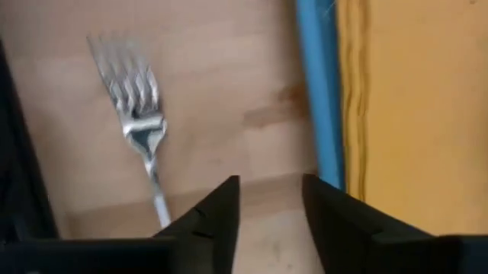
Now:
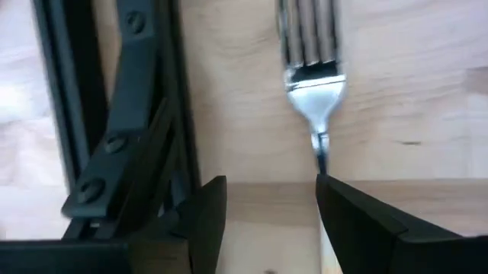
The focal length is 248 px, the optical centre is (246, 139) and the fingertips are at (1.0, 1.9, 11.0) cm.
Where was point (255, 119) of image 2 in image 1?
[98, 155]
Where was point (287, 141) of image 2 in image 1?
[127, 171]
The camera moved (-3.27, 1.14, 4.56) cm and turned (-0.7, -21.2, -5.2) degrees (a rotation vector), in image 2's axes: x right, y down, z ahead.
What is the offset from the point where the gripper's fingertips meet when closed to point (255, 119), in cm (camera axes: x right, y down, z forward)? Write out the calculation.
Same point in image 1: (98, 155)
Lens distortion: small
With the camera's turn undone = (98, 155) rotated by (0.7, 21.2, 5.2) degrees = (203, 142)
Disparity in x = 203 - 255 = -52 px
Pixels from centre = 203 - 246 = -43 px
Depth = (focal length * move right - pixels from centre * move ahead) / disparity = (248 * (-3.27) - (-43) * 4.56) / (-52) = (-810.96 - (-196.08)) / (-52) = -614.88 / (-52) = 11.8 cm
Right of the camera = (x - centre x) * depth / focal length = (255 - 246) * 11.8 / 248 = 0.4 cm
Down from the camera = (y - centre y) * depth / focal length = (119 - 139) * 11.8 / 248 = -1.0 cm
Offset = (right, down, depth) - fingertips = (0.4, -1.0, 11.8) - (1.0, 1.9, 11.0) = (-0.6, -2.9, 0.8) cm
Between the fingers? no
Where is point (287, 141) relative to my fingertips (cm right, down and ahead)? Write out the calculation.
Same point in image 1: (127, 171)
Lens distortion: small
With the camera's turn undone = (127, 171) rotated by (0.7, 21.2, 5.2) degrees = (225, 159)
Disparity in x = 225 - 287 = -62 px
Pixels from centre = 225 - 246 = -21 px
Depth = (focal length * move right - pixels from centre * move ahead) / disparity = (248 * (-3.27) - (-21) * 4.56) / (-62) = (-810.96 - (-95.76)) / (-62) = -715.2 / (-62) = 11.5 cm
Right of the camera = (x - centre x) * depth / focal length = (287 - 246) * 11.5 / 248 = 1.9 cm
Down from the camera = (y - centre y) * depth / focal length = (141 - 139) * 11.5 / 248 = 0.1 cm
Offset = (right, down, depth) - fingertips = (1.9, 0.1, 11.5) - (1.0, 1.9, 11.0) = (0.9, -1.8, 0.5) cm
Between the fingers? maybe
